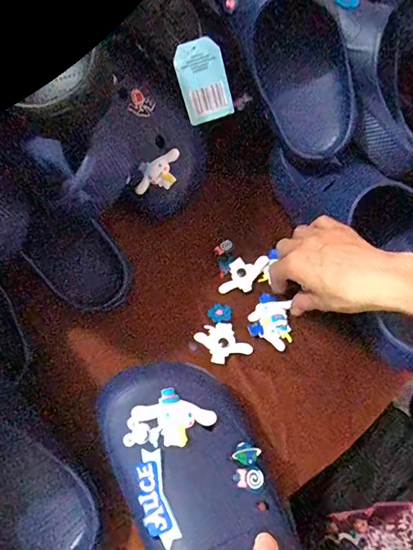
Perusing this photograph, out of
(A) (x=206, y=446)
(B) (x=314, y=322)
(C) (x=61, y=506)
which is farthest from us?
(B) (x=314, y=322)

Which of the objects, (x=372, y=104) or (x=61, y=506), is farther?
(x=372, y=104)

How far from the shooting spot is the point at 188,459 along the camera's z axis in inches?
12.01

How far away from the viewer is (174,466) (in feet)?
0.987

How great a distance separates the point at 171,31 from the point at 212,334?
31.2cm

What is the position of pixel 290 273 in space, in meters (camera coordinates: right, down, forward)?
(0.077, -0.002, 0.386)

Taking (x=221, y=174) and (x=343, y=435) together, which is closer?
(x=343, y=435)

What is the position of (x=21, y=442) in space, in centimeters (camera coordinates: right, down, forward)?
(-15.7, 14.2, 35.5)

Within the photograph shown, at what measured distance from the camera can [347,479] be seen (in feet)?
1.496

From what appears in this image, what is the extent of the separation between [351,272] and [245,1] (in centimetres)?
27.6

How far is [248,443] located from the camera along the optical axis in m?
0.333

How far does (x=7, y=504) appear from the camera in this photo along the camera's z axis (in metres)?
0.322

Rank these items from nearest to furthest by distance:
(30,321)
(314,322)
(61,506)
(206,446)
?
(206,446), (61,506), (30,321), (314,322)

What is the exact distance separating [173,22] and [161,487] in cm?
42.2

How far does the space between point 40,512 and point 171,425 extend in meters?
0.135

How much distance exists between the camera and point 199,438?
31.4 cm

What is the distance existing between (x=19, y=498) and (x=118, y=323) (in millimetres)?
177

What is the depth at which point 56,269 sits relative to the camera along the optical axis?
16.59 inches

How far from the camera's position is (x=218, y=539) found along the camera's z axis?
29.0cm

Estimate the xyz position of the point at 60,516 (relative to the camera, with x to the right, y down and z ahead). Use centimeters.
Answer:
(-11.9, 19.6, 34.1)

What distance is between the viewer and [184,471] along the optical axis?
302 millimetres

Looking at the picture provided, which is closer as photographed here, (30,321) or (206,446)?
(206,446)

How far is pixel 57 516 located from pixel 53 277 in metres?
0.211
